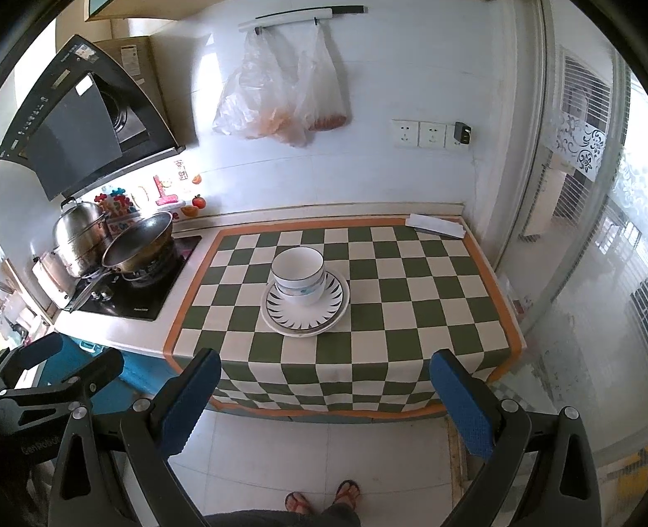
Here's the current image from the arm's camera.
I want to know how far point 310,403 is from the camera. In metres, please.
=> 0.633 m
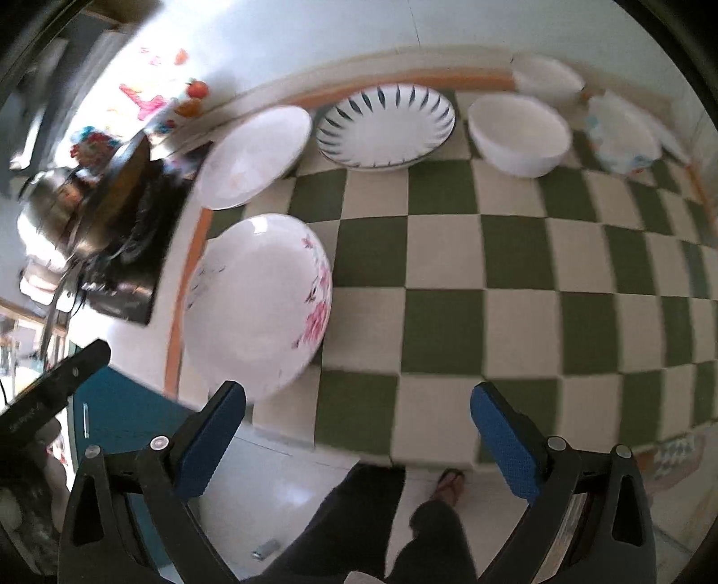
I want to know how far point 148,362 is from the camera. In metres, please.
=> 0.347 m
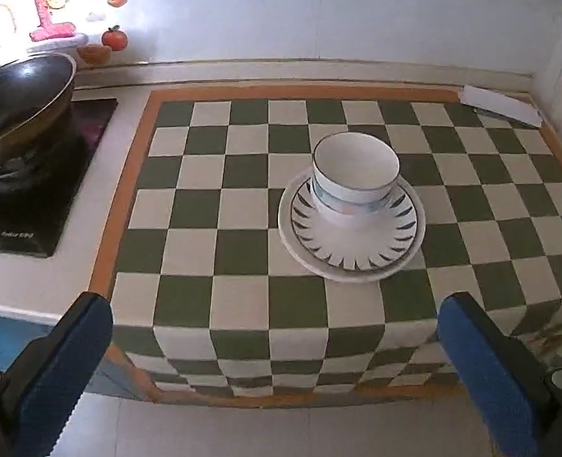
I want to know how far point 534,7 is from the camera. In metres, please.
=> 0.648 m
